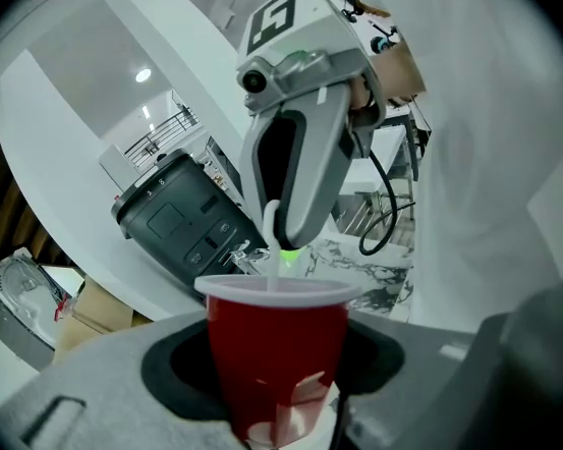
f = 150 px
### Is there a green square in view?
No

### Next, the distance between the spot at 229,349 and the spot at 196,163. Give it in metres. A rough figure will do.
Approx. 0.95 m

### The black appliance near 179,216 — depth, in metres? A rough figure will do.
Approx. 0.68 m

### the spot at 324,263 further from lens than the spot at 305,173
Yes

